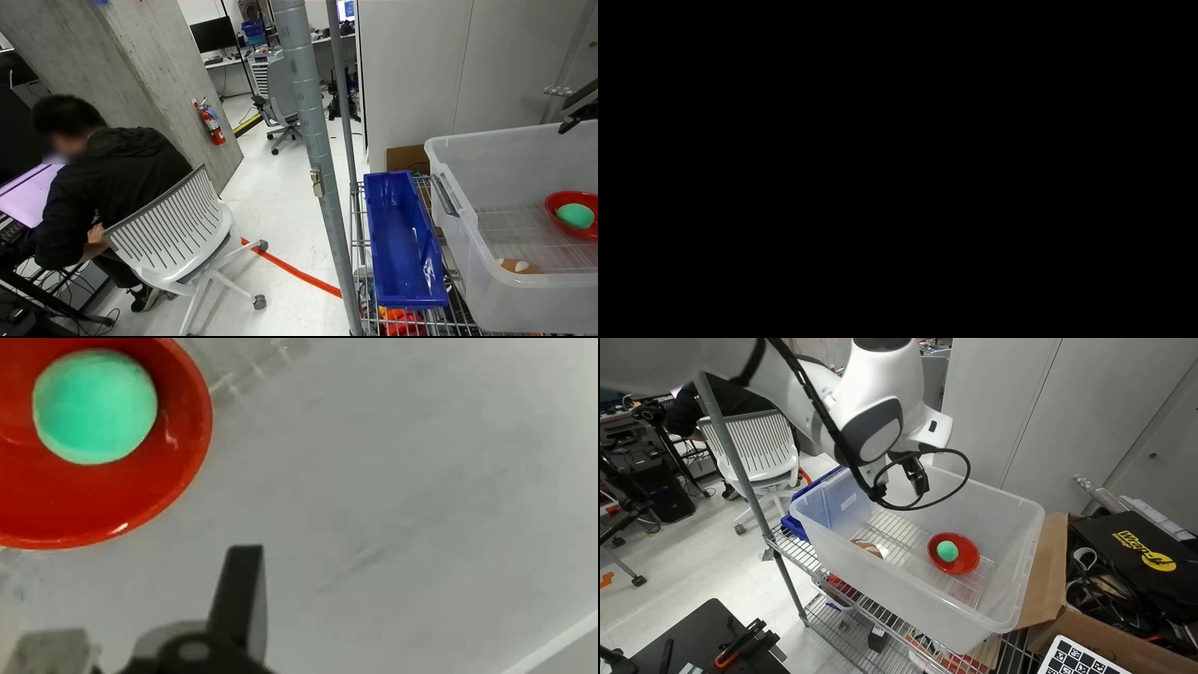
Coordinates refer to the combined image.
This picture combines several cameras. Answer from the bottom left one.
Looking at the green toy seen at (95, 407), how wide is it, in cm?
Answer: Approximately 6 centimetres.
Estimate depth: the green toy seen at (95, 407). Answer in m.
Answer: Approximately 0.40 metres.
